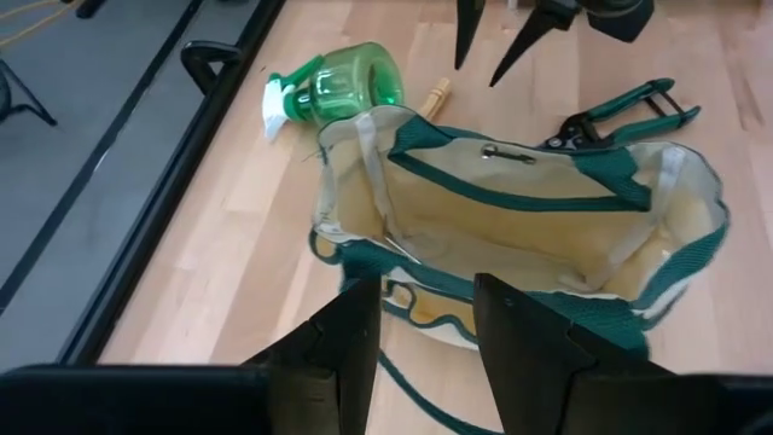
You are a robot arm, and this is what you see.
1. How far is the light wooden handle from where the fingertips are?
The fingertips are 33.7 cm from the light wooden handle.
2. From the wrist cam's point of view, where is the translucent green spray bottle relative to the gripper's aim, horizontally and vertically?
Approximately 4.3 cm to the left and 5.8 cm up.
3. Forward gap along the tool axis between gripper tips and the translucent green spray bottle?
Close to 26.2 cm.
